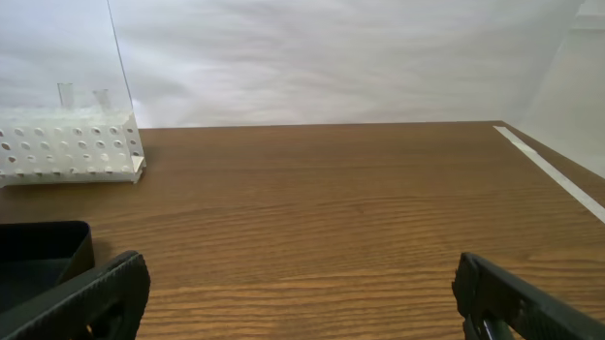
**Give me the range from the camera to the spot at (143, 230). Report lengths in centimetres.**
36.2 cm

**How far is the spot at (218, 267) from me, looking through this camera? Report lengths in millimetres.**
321 mm

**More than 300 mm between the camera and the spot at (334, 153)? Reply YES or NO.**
YES

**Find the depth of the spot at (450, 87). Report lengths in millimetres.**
660 mm

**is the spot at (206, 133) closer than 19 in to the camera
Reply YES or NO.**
NO

